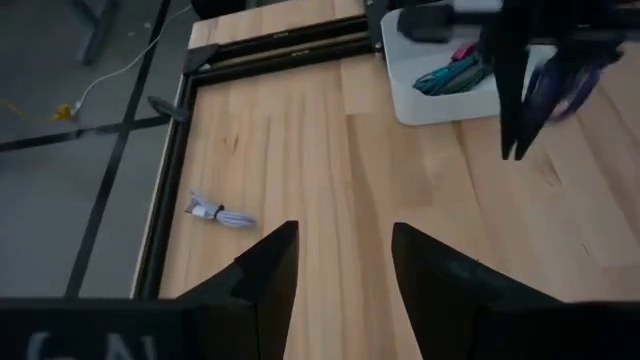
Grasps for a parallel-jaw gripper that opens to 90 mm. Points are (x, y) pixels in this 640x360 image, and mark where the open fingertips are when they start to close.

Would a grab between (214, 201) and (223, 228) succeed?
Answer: No

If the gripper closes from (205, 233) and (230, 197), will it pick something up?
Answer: Yes

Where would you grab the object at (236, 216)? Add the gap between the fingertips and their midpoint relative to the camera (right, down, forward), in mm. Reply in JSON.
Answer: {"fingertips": [[209, 229], [227, 200]], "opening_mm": 43, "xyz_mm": [-135, 41, 423]}

